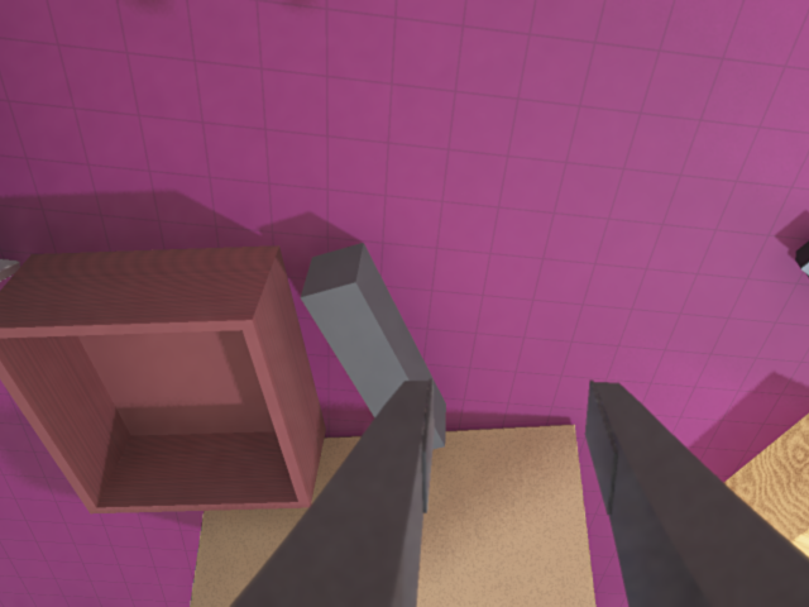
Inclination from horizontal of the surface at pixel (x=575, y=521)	67 degrees
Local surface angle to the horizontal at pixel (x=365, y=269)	90 degrees
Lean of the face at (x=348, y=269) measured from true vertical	0 degrees
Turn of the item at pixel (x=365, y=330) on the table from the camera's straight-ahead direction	26 degrees
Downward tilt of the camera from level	51 degrees
